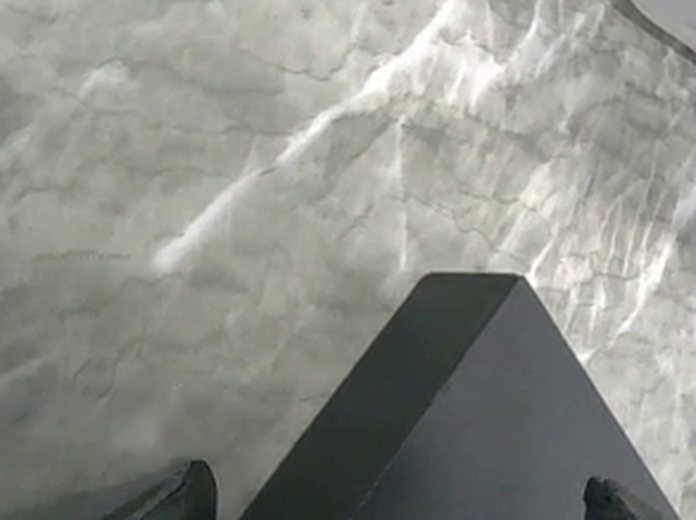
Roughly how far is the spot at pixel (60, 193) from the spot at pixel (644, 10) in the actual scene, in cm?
Around 13.7 cm
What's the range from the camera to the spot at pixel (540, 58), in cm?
Around 20.3 cm
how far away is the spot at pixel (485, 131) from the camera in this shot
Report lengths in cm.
Around 19.3 cm
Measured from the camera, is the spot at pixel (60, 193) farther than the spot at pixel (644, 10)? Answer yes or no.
No
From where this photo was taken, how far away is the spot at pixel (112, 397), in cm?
Around 14.5 cm
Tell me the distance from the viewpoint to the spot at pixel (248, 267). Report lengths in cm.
Around 15.9 cm
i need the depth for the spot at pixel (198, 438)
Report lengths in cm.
Around 15.3 cm
